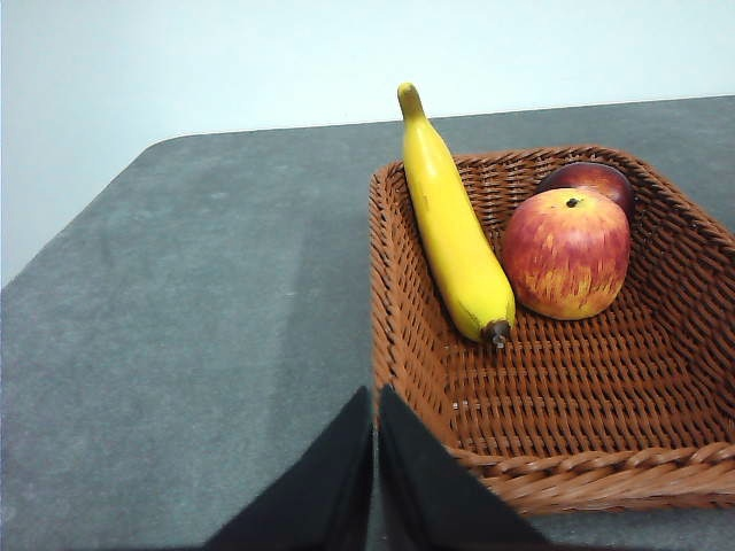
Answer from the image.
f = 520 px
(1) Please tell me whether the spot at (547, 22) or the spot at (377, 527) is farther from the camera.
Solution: the spot at (547, 22)
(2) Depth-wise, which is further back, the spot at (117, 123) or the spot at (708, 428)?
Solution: the spot at (117, 123)
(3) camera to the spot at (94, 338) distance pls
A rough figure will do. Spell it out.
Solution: thirty-four centimetres
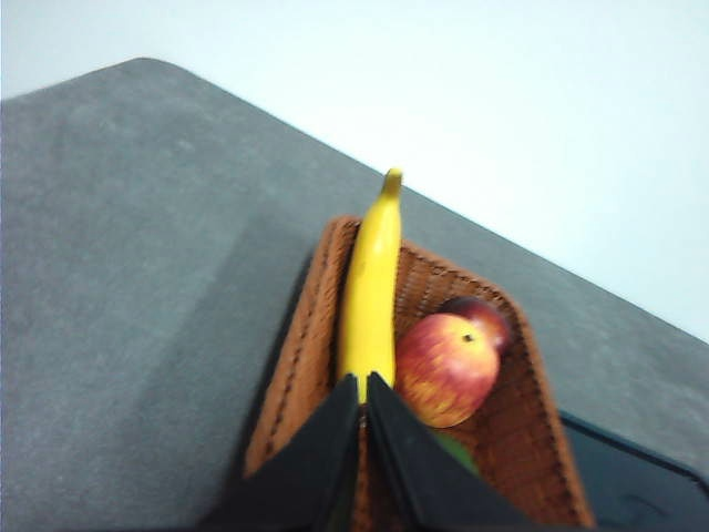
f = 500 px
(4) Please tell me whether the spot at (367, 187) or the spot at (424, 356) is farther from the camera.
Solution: the spot at (367, 187)
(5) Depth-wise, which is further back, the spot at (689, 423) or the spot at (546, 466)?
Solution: the spot at (689, 423)
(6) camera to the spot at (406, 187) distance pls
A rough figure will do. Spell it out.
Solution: seventy-five centimetres
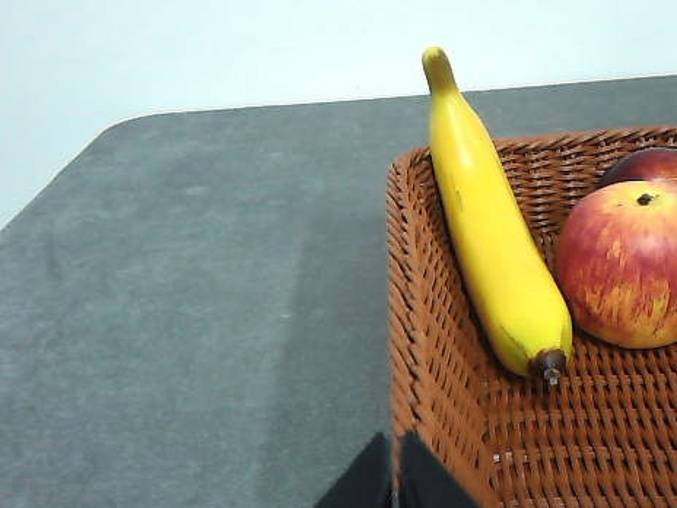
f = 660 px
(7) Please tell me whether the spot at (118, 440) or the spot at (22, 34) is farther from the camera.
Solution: the spot at (22, 34)
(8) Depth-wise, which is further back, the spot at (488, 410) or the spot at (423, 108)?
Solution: the spot at (423, 108)
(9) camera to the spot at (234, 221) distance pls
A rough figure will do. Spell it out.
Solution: forty-eight centimetres
